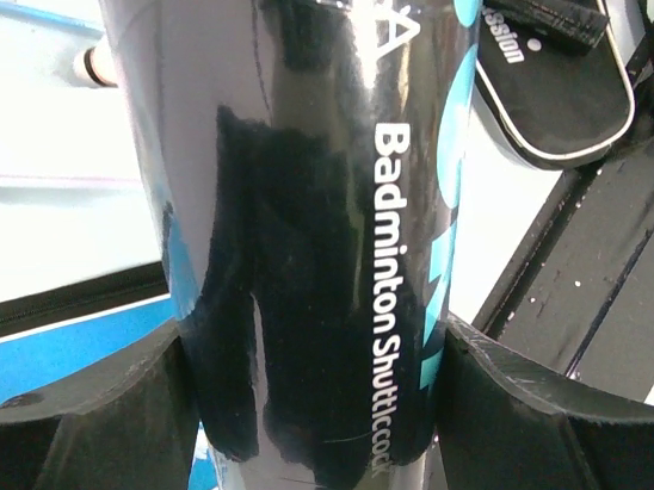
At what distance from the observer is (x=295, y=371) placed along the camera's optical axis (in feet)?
0.29

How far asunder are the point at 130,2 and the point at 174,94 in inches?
0.54

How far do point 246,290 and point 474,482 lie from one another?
0.06 metres

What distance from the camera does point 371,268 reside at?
80 mm

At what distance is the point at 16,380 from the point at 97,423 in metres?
0.31

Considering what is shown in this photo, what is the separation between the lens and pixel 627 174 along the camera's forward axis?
36.6 centimetres

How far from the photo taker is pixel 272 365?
88 mm

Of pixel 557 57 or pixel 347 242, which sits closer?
pixel 347 242

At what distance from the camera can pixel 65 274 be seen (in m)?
0.34

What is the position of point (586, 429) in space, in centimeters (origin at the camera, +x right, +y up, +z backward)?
(3.1, -2.2, -5.4)

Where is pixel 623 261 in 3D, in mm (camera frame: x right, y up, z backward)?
(229, -13, -357)

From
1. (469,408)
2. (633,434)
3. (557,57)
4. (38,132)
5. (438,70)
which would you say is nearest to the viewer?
(633,434)

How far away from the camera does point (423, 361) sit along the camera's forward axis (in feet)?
0.32

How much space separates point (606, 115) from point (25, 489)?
1.335 feet

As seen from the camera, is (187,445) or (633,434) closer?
(633,434)

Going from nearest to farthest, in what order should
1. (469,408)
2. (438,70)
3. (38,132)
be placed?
1. (438,70)
2. (469,408)
3. (38,132)

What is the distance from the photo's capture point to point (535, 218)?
36.3 cm

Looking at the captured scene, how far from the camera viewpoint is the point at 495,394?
8.3cm

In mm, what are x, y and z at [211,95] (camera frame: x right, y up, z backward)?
(-17, 22, -68)

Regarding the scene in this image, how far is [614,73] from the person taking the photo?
35.8 cm

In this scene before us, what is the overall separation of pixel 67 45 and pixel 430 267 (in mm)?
378

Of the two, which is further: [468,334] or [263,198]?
[468,334]

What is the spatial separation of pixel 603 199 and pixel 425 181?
1.147 feet
